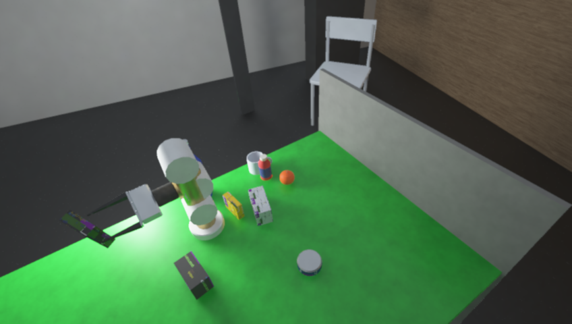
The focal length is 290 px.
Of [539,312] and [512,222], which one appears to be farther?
[539,312]

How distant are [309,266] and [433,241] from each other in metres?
0.46

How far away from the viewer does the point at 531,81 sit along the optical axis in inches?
88.55

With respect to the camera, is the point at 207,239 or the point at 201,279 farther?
the point at 207,239

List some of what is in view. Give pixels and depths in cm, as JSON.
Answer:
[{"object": "box", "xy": [193, 275], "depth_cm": 94.2}, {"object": "bottle", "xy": [265, 167], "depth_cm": 128.0}]

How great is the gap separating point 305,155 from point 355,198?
0.34 m

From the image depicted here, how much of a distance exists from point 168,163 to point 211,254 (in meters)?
0.41

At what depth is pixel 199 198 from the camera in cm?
101.2

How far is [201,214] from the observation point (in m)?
1.03

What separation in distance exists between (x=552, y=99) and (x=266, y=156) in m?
2.26

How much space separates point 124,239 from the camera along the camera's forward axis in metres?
1.15

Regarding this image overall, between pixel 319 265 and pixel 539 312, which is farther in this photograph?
pixel 539 312

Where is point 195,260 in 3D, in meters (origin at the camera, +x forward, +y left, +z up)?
(0.979, 0.303, -0.330)

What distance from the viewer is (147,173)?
2.44 meters

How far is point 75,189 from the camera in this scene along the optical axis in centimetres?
235.8

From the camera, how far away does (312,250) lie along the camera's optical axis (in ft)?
3.36

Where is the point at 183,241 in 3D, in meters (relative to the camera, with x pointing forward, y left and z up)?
(1.124, 0.392, -0.304)

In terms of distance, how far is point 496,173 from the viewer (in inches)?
32.99
